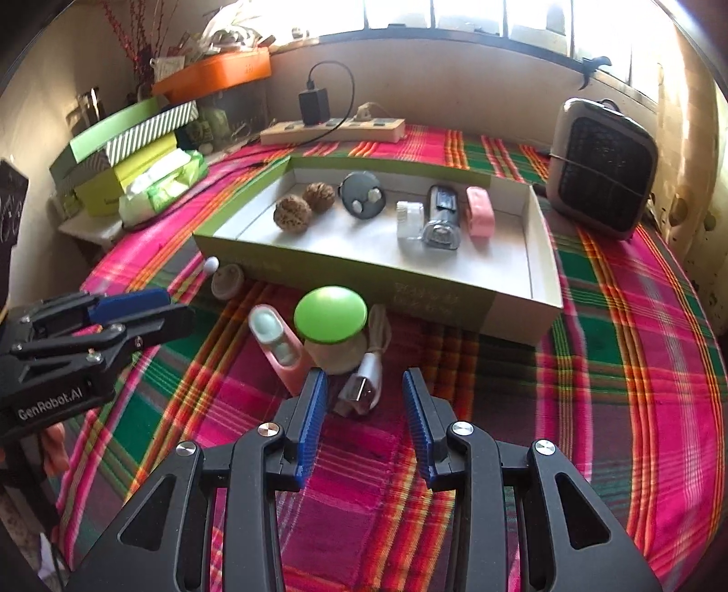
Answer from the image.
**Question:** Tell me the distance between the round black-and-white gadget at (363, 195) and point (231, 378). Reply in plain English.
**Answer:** Taking depth into account, the round black-and-white gadget at (363, 195) and point (231, 378) are 16.7 cm apart.

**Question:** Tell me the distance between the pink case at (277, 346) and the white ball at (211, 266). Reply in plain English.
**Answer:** Taking depth into account, the pink case at (277, 346) and the white ball at (211, 266) are 7.7 cm apart.

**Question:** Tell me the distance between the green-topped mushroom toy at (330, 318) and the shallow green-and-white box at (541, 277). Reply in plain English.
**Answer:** Taking depth into account, the green-topped mushroom toy at (330, 318) and the shallow green-and-white box at (541, 277) are 13.1 cm apart.

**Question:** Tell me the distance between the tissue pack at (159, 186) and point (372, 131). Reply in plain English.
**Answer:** Taking depth into account, the tissue pack at (159, 186) and point (372, 131) are 31.5 cm apart.

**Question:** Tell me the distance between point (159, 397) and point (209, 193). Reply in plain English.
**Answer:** Taking depth into account, point (159, 397) and point (209, 193) are 27.4 cm apart.

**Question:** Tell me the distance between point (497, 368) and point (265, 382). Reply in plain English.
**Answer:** Taking depth into account, point (497, 368) and point (265, 382) are 12.2 cm apart.

